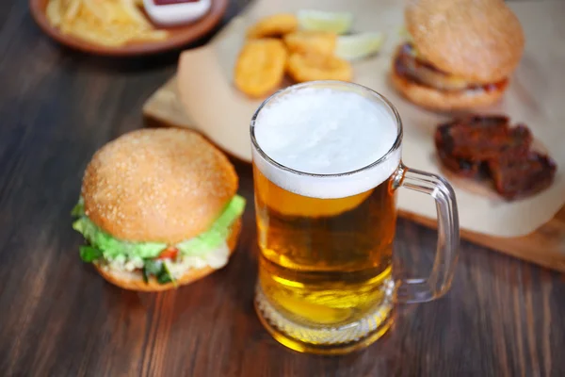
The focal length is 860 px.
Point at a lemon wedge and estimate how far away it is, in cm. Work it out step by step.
Location: (325, 21)
Endpoints: (298, 19), (351, 23)
Apparent size = sqrt((351 - 298)^2 + (23 - 19)^2) = 53 px
Real size: about 4.7 cm
Depth = focal length * real size / apparent size = 860 * 4.7 / 53 = 76.3 cm
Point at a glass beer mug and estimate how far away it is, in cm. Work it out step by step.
Location: (337, 217)
Endpoints: (326, 81), (345, 352)
Apparent size = sqrt((345 - 326)^2 + (352 - 81)^2) = 272 px
Real size: about 15.1 cm
Depth = focal length * real size / apparent size = 860 * 15.1 / 272 = 47.7 cm
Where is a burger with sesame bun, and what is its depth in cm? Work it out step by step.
Location: (159, 210)
Endpoints: (80, 255), (233, 167)
Apparent size = sqrt((233 - 80)^2 + (255 - 167)^2) = 177 px
Real size: about 11.1 cm
Depth = focal length * real size / apparent size = 860 * 11.1 / 177 = 53.9 cm
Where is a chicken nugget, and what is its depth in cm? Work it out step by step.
Location: (318, 68)
Endpoints: (286, 65), (352, 71)
Apparent size = sqrt((352 - 286)^2 + (71 - 65)^2) = 66 px
Real size: about 5.6 cm
Depth = focal length * real size / apparent size = 860 * 5.6 / 66 = 73.0 cm
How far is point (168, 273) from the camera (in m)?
0.541
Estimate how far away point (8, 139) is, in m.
0.673
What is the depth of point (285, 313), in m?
0.527
